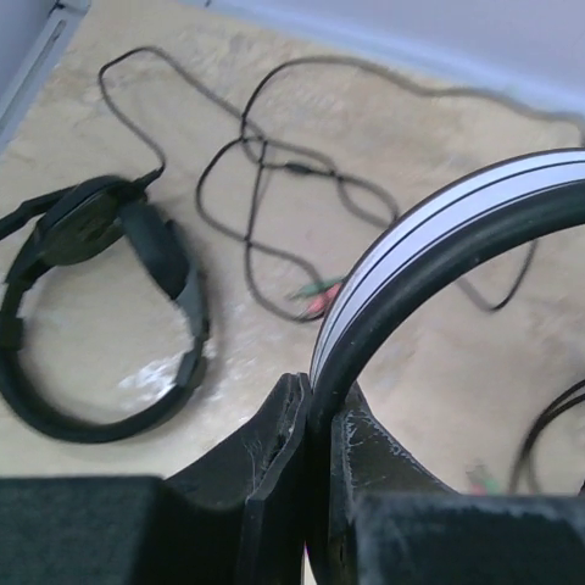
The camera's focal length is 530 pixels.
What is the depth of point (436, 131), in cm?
47.2
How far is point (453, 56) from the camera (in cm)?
48.7
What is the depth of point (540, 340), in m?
0.42
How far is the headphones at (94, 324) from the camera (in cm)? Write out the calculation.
Actual span ≈ 18.6 cm
Endpoints: (42, 197), (138, 432)
Span in the image = √((138 − 42)² + (432 − 197)²) = 254 px
Depth = focal length × actual span / span in the image = 530 × 18.6 / 254 = 38.8 cm
